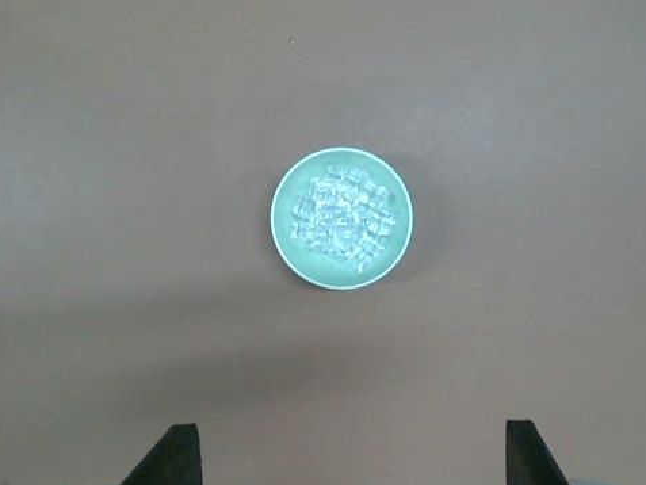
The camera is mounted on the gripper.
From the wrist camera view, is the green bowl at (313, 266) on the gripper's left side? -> Yes
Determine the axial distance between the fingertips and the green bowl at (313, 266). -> About 35.9 centimetres
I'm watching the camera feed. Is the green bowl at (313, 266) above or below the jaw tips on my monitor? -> Above
